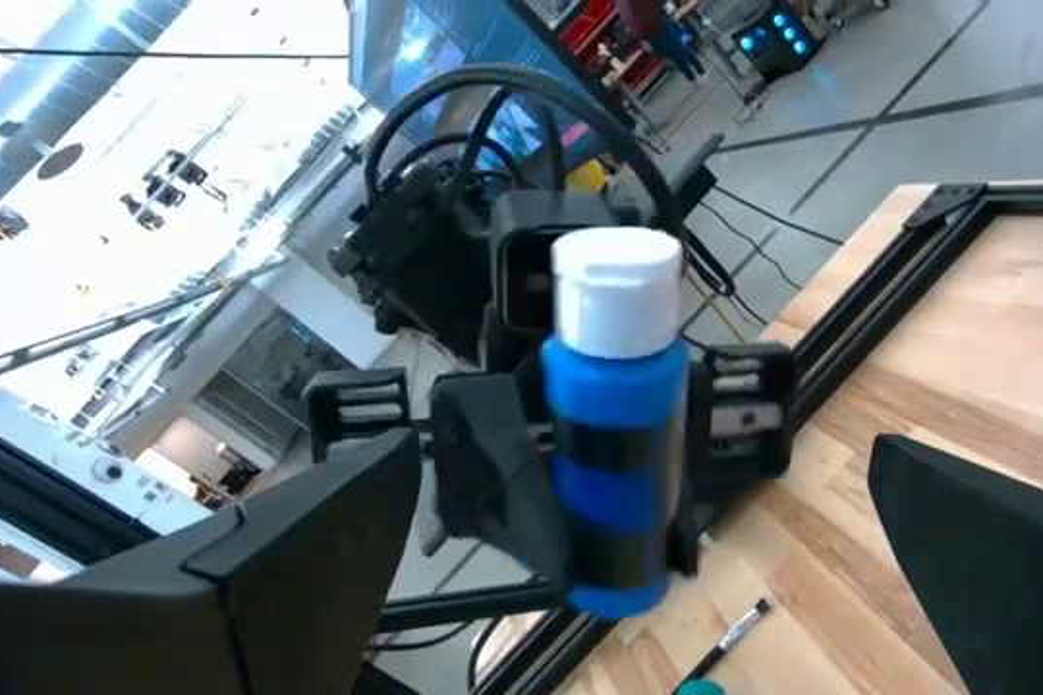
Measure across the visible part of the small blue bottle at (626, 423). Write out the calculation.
Physical size ~ 2.8 cm
Endpoints: (555, 423), (682, 423)
Size in pixels = 682 - 555 = 127 px
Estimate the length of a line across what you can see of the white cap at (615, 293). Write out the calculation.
Physical size ~ 2.5 cm
Endpoints: (557, 293), (678, 293)
Size in pixels = 678 - 557 = 121 px
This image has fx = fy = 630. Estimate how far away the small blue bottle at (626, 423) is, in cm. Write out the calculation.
Depth = focal length * physical size / size in pixels = 630 * 2.8 / 127 = 13.9 cm
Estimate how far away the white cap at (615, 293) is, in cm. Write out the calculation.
Depth = focal length * physical size / size in pixels = 630 * 2.5 / 121 = 13.0 cm
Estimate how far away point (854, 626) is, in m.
0.420
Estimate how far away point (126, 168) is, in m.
3.669
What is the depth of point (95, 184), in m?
3.557
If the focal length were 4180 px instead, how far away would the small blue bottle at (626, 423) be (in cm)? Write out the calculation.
Depth = focal length * physical size / size in pixels = 4180 * 2.8 / 127 = 92.2 cm
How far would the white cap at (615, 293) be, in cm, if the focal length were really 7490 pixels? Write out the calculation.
Depth = focal length * physical size / size in pixels = 7490 * 2.5 / 121 = 154.8 cm
